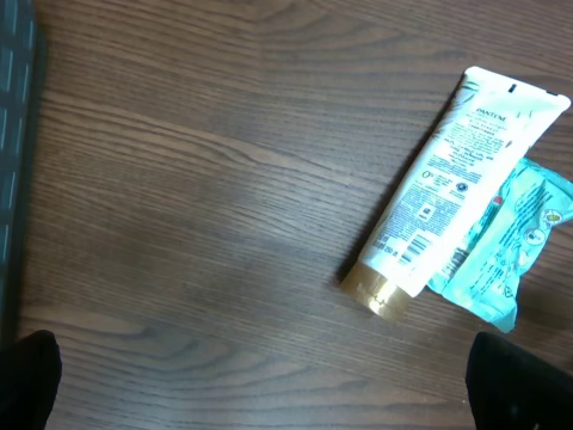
**Question:** How close are the fingertips to the teal packet located at [537, 201], distance-wise?
**Answer:** 0.282 metres

**Question:** Compute the lateral displacement of the gold cap located at [365, 284] from the center of the fingertips.
**Answer:** 0.079 metres right

**Question:** Left/right offset of the white tube located at [503, 111] with respect to the end effector?
**Answer:** 0.185 metres right

